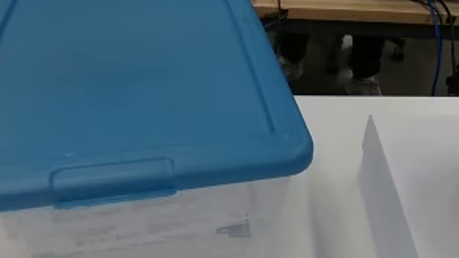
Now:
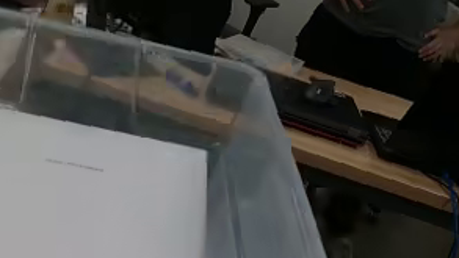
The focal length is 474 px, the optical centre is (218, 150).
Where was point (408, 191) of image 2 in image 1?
[394, 17]
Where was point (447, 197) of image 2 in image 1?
[428, 13]
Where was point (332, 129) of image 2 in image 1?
out of view
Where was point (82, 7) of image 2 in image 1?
out of view
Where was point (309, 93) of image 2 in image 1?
out of view
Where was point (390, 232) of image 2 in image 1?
[416, 62]
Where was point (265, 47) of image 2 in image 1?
out of view
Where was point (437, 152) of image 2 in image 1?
out of view
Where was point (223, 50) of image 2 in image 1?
out of view
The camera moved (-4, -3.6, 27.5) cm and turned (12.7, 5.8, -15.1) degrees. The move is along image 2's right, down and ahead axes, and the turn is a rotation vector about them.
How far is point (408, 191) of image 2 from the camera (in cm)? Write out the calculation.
Same point in image 1: (394, 17)
Lens distortion: small
Corrected for the turn = (394, 17) rotated by (-12.7, -5.8, 15.1) degrees = (351, 168)
Shift in x = 351 − 408 = -57 px
Pixels from centre = 351 − 218 = 133 px
Depth = (focal length × move right − pixels from centre × move ahead) / shift = (474 × (-4) − 133 × 27.5) / (-57) = (-1896 − 3657.5) / (-57) = -5553.5 / (-57) = 97.4 cm
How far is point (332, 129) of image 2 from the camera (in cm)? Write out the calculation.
Same point in image 1: out of view, so can't triangulate
Estimated depth ≈ 102.9 cm
